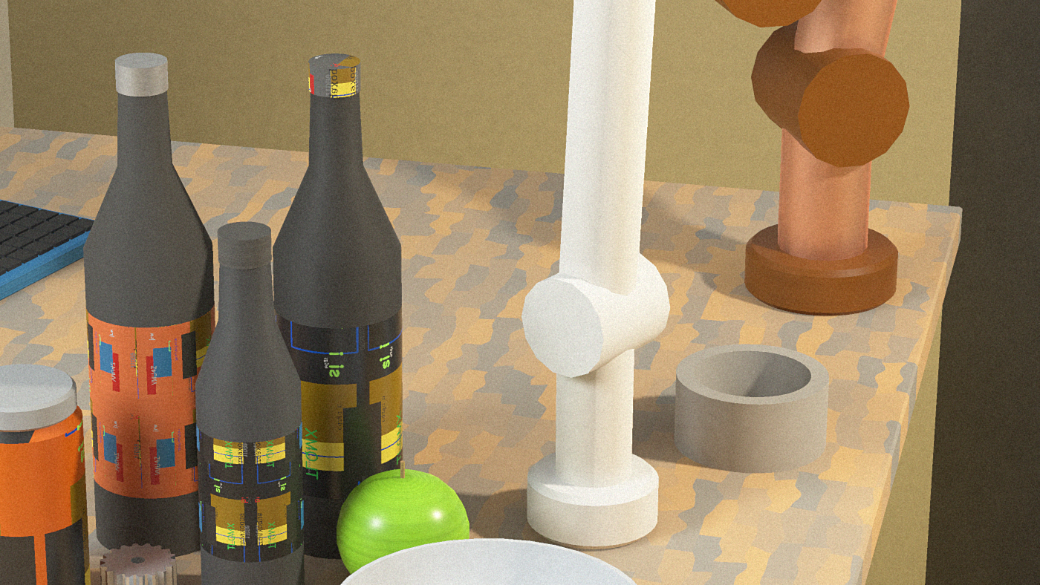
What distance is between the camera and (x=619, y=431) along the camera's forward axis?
191.4 centimetres

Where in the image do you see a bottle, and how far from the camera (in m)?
(146, 327), 1.850 m

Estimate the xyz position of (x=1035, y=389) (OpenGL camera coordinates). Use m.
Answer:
(0.531, -0.100, -3.266)

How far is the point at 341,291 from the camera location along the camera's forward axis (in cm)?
184.3

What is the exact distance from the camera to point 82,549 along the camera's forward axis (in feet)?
5.968

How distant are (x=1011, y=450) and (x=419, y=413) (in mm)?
1325

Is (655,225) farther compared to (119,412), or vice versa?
(655,225)

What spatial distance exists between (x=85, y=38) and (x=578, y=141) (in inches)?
157.13

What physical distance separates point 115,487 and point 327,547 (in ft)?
0.431

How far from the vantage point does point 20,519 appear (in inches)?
70.28

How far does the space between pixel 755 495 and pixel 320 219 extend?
0.350 m

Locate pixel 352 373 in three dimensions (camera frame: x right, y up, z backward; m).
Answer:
(-0.098, -0.048, -1.863)

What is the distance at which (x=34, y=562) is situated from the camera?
1796 mm

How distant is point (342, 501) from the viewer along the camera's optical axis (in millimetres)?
1893

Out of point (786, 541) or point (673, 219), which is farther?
point (673, 219)

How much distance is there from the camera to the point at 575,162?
1850 millimetres

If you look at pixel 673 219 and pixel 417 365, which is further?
pixel 673 219

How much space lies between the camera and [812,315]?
2274 mm
